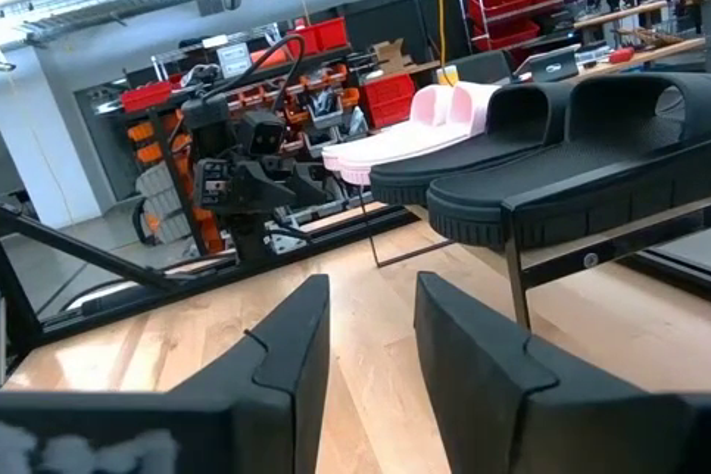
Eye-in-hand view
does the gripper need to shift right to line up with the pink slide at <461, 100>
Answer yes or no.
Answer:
yes
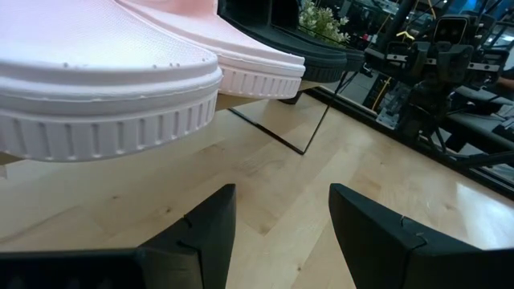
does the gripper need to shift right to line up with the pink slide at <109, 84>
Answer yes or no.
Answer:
no
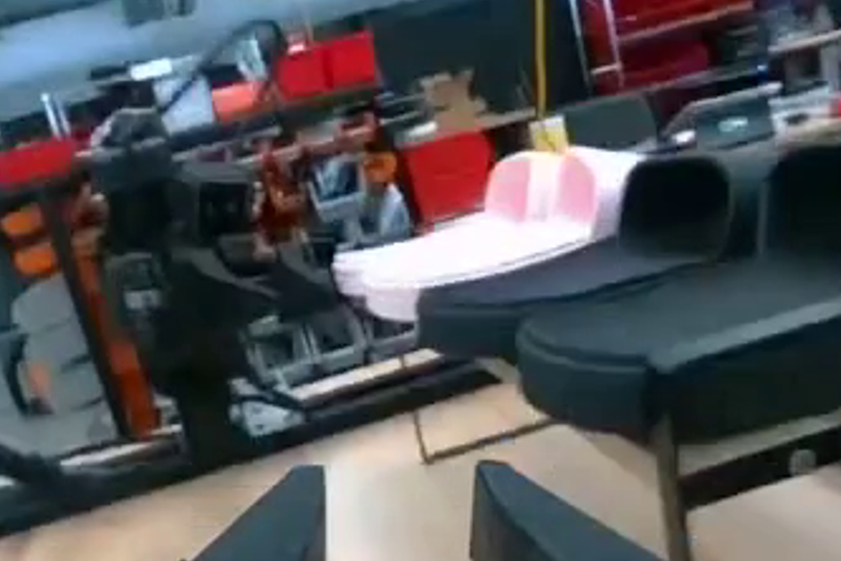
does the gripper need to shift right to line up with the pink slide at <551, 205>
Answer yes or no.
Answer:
yes
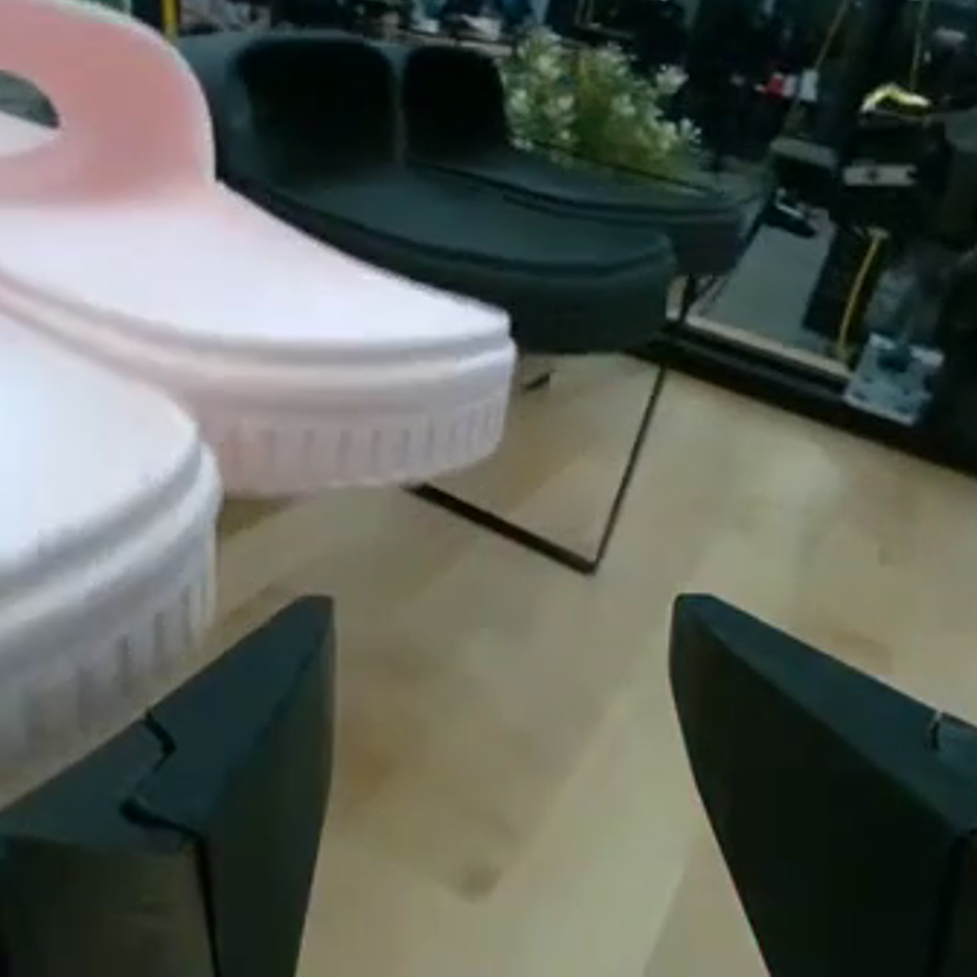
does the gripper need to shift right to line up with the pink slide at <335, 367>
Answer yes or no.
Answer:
no
